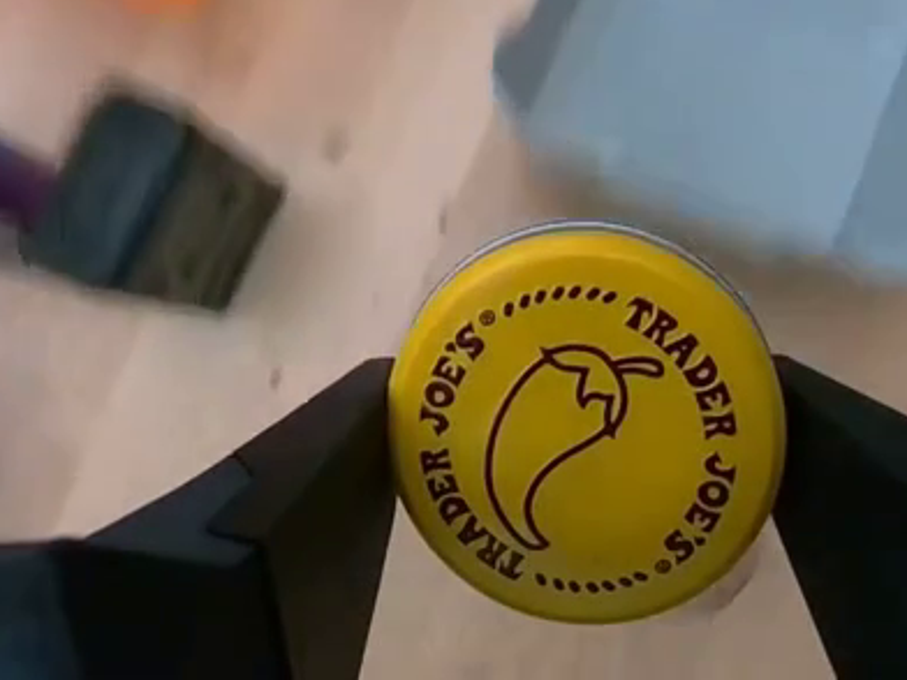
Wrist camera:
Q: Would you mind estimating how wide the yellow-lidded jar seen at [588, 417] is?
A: Something like 0.045 m.
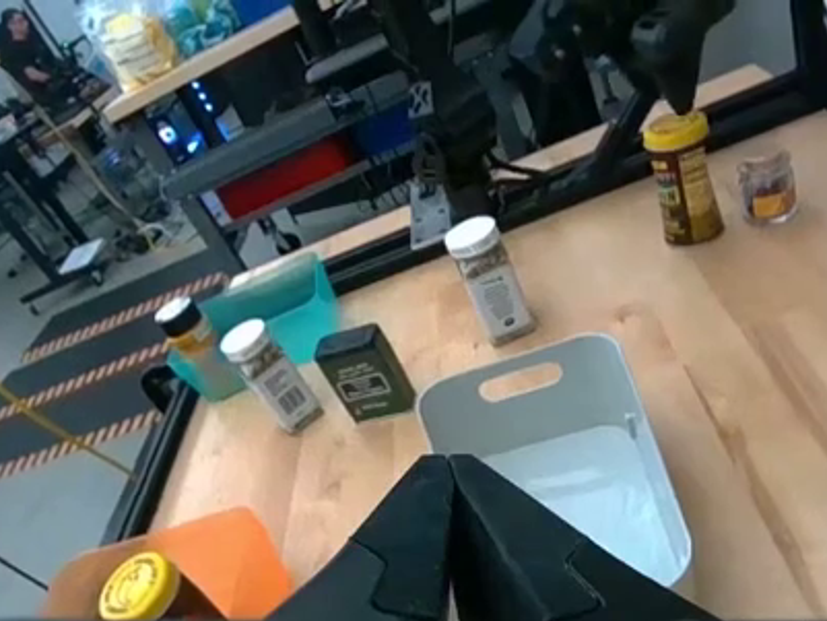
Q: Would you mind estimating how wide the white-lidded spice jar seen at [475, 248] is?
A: Something like 0.041 m.
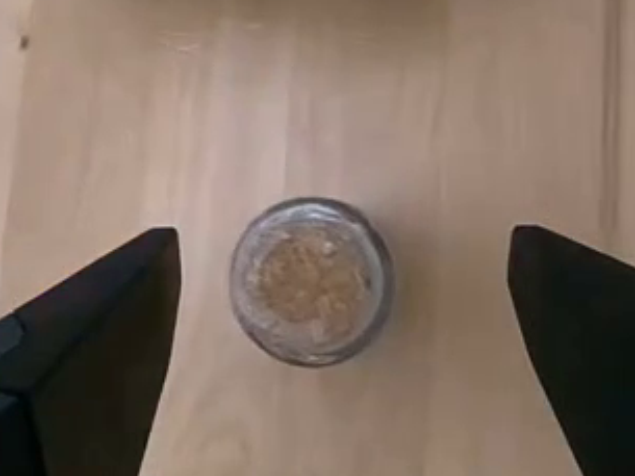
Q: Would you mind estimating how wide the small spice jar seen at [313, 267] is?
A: Something like 0.037 m.
